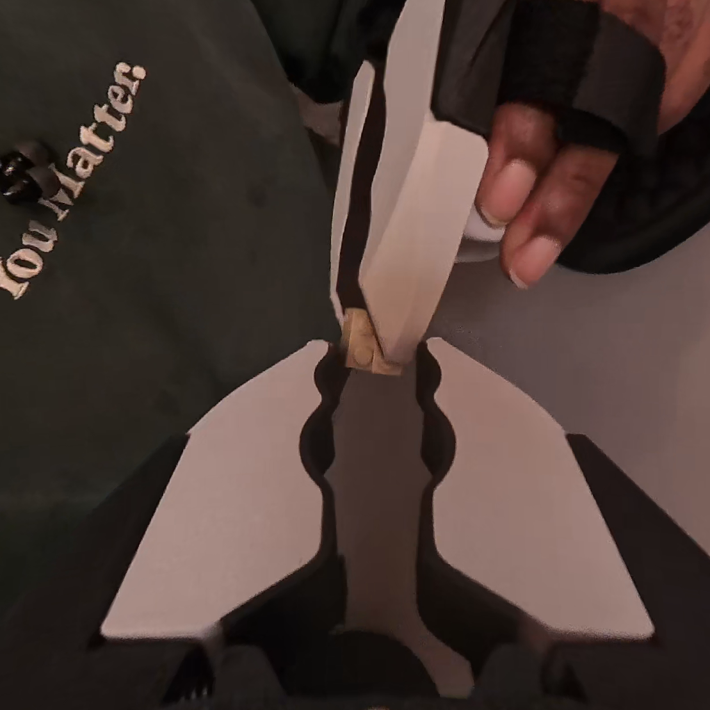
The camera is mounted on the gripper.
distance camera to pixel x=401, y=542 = 27cm
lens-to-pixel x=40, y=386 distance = 23cm
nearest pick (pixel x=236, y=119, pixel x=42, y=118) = pixel x=42, y=118
